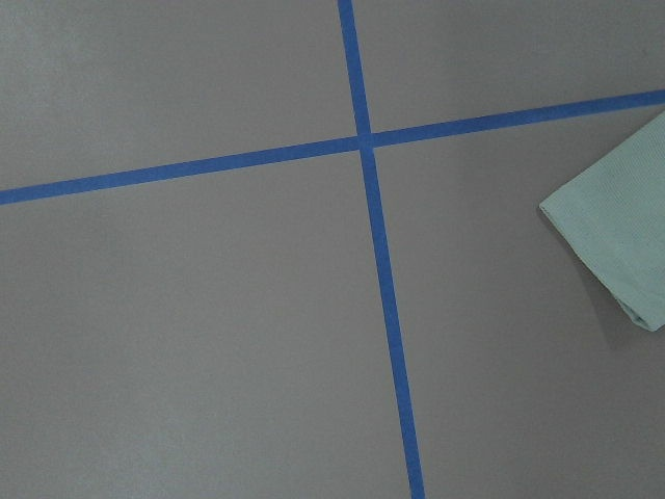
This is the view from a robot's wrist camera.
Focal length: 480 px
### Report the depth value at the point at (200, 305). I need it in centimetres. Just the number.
34.6

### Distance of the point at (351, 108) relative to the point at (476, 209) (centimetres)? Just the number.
11.3

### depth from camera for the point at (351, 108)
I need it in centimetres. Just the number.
34.0

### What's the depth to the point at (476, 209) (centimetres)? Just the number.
34.1

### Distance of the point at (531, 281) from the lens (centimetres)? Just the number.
34.1

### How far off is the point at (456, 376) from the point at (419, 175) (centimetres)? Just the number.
14.6

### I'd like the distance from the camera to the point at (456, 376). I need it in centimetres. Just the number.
34.4

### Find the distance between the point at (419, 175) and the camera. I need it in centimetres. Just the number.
34.1

